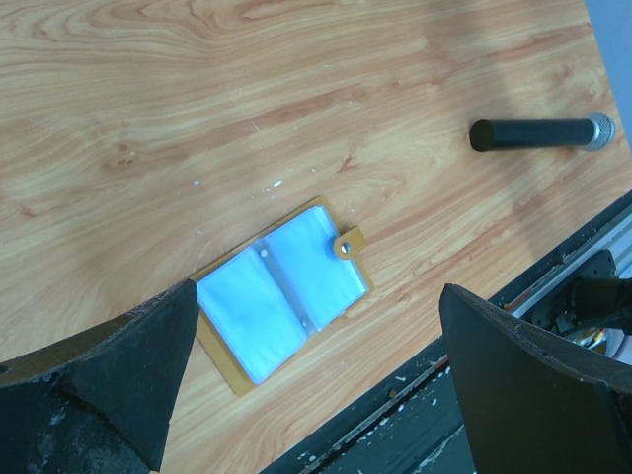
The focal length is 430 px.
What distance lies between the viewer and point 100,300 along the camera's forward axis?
30.5cm

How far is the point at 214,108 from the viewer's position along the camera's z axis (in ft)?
1.163

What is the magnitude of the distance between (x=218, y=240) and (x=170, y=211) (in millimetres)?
44

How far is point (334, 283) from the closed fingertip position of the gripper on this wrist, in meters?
0.234

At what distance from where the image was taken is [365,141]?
0.422 meters

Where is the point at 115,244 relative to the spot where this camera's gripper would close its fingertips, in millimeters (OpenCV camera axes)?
(-147, -14, 163)

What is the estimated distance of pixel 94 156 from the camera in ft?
1.019

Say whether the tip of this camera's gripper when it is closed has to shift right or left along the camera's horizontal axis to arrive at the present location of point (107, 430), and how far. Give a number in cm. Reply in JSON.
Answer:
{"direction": "left", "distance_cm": 4.3}

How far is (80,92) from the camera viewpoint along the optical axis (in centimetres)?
31.0

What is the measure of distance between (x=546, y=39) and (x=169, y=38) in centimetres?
50.2

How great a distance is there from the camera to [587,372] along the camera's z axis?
7.5 centimetres

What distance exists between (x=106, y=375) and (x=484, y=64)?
0.546 meters

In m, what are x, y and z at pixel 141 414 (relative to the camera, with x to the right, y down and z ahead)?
(-0.042, 0.043, 0.102)

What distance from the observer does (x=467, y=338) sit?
0.122 metres

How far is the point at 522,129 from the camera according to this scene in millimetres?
481

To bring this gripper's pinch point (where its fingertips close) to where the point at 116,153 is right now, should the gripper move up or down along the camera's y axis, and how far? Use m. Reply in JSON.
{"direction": "up", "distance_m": 0.081}

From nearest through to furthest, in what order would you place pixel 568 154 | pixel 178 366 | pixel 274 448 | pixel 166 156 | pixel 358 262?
pixel 178 366
pixel 166 156
pixel 274 448
pixel 358 262
pixel 568 154

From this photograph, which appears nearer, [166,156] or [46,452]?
[46,452]

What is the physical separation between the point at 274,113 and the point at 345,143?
2.96 inches

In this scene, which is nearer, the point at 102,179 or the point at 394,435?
the point at 102,179

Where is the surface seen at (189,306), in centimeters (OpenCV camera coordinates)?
(-4.1, 2.3, 13.9)

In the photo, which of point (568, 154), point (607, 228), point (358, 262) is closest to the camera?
point (358, 262)

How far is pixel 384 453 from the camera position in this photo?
1.329 feet

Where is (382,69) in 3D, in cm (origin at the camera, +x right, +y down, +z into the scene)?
(6.9, -17.2, 43.9)

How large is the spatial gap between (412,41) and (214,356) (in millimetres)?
378

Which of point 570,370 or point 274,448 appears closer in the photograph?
point 570,370

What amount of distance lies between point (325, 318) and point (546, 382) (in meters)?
0.300
